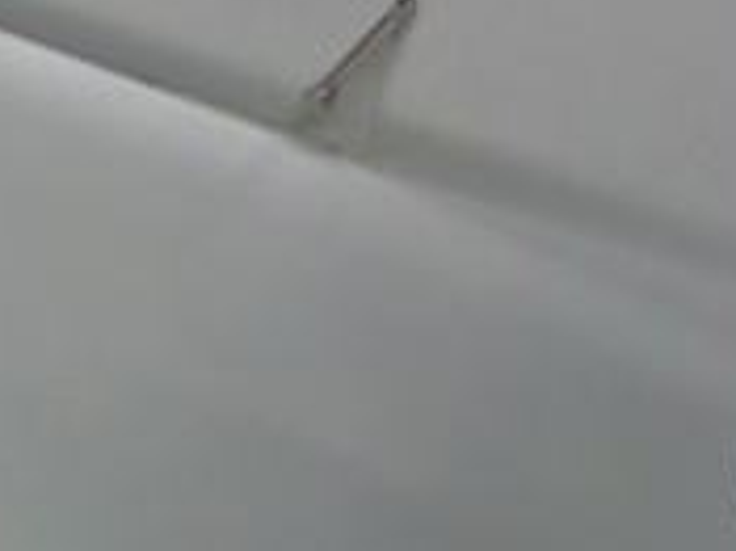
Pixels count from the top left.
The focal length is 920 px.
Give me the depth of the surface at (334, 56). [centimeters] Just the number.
26.1

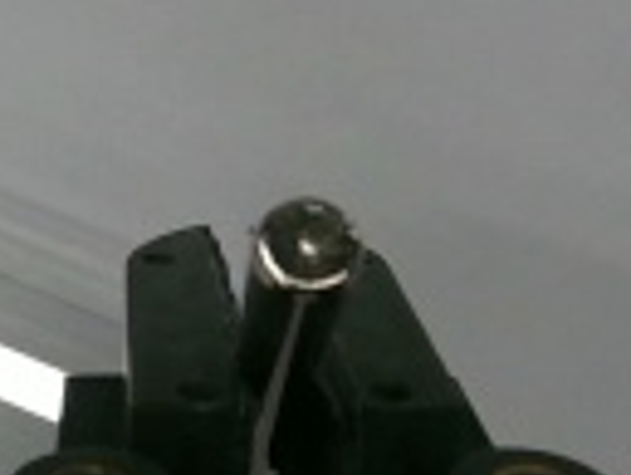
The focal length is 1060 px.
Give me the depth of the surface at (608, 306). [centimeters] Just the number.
13.5

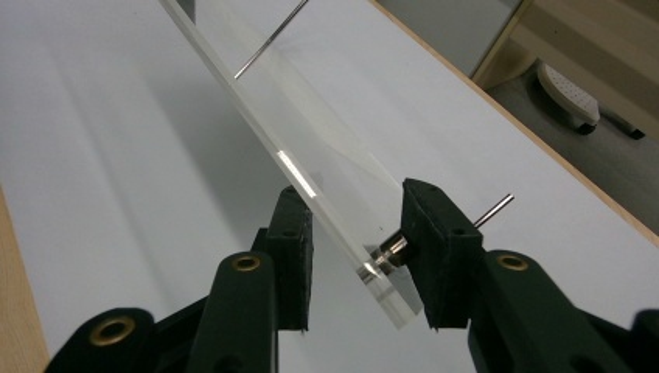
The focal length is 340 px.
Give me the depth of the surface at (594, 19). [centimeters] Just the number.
108.7

